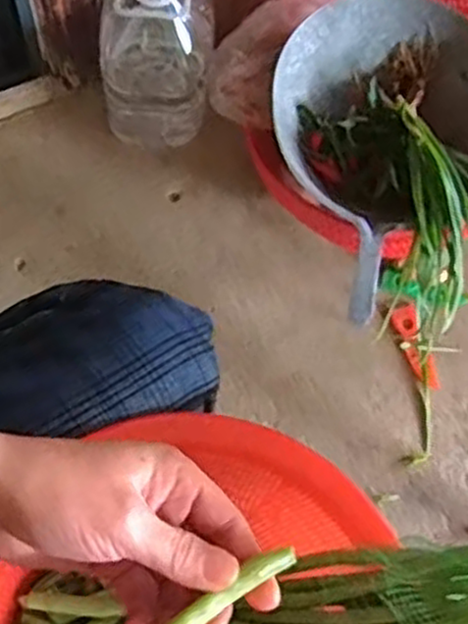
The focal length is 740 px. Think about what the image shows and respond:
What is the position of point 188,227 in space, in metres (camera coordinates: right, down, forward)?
(-0.056, -0.101, 0.885)

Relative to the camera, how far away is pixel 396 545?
406 millimetres

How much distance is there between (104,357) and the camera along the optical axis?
407mm

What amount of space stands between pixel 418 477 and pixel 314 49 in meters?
0.463

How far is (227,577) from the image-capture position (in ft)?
0.977

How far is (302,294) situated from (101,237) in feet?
0.784

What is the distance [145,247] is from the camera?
2.883ft

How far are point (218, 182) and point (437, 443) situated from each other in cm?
38.9

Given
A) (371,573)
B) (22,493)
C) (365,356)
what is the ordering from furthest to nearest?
(365,356) → (371,573) → (22,493)

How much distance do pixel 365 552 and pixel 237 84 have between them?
0.507 m

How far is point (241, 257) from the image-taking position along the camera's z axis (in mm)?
872

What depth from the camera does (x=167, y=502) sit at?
1.021 feet

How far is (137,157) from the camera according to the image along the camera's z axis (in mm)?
898

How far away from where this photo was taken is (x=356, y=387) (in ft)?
2.794

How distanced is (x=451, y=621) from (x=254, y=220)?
1.889 feet

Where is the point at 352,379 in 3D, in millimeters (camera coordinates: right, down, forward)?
(130, 76, 852)

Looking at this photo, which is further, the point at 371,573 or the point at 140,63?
the point at 140,63

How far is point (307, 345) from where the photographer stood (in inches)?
33.62

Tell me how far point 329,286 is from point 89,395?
0.497 meters

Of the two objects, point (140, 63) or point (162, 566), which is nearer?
point (162, 566)

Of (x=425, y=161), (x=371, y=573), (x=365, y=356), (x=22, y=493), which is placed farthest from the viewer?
(x=365, y=356)

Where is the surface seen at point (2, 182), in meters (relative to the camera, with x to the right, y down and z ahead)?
(-0.283, -0.157, 0.879)

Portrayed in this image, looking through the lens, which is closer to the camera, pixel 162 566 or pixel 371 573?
pixel 162 566
